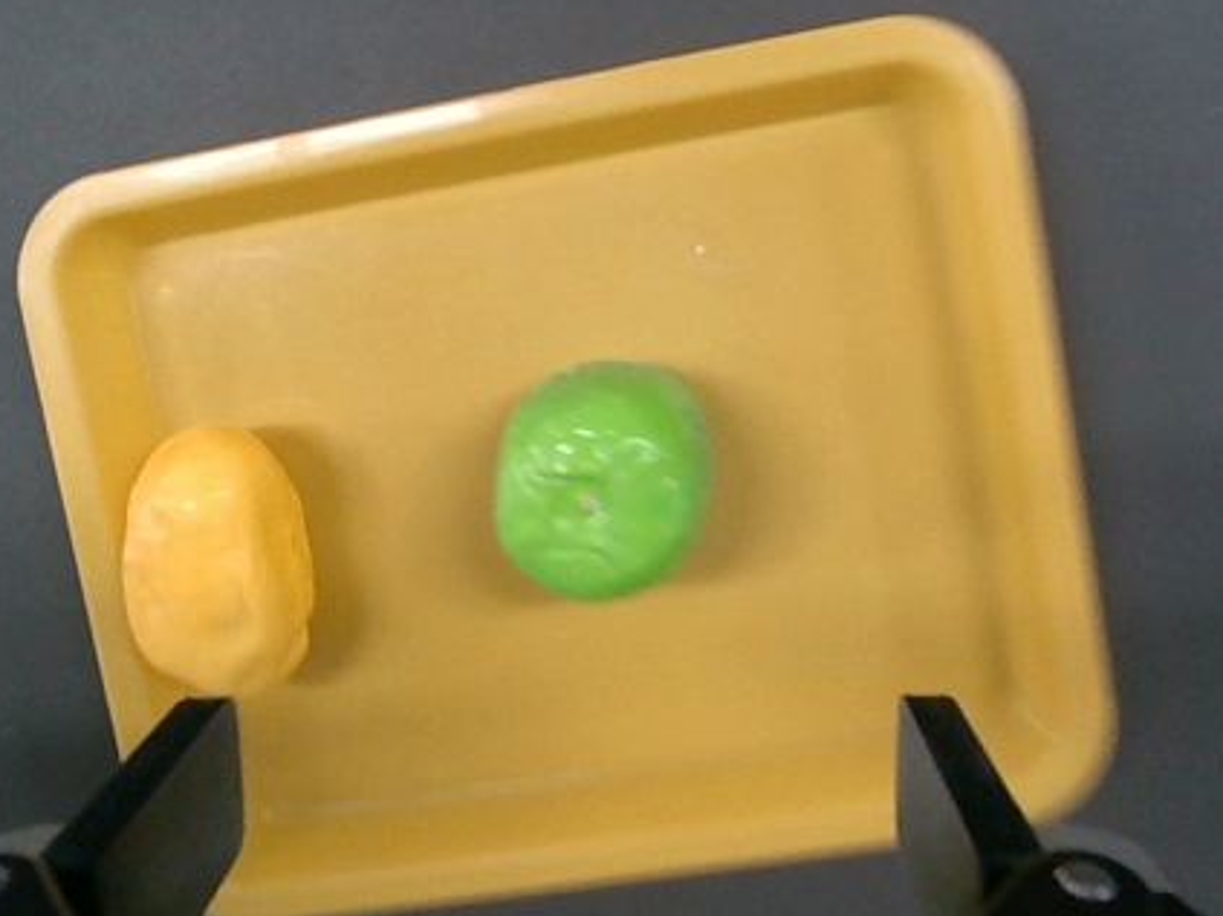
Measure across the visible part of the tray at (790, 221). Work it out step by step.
True size ≈ 25.7 cm
Edges: (501, 94), (636, 877)
Apparent size = √((636 − 501)² + (877 − 94)²) = 795 px
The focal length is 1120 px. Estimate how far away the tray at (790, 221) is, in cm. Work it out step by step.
Distance = focal length × true size ÷ apparent size = 1120 × 25.7 ÷ 795 = 36.2 cm
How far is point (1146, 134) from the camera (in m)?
0.361
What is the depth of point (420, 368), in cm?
38.0
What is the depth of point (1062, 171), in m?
0.364
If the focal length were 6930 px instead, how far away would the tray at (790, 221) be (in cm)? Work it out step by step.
Distance = focal length × true size ÷ apparent size = 6930 × 25.7 ÷ 795 = 224.0 cm
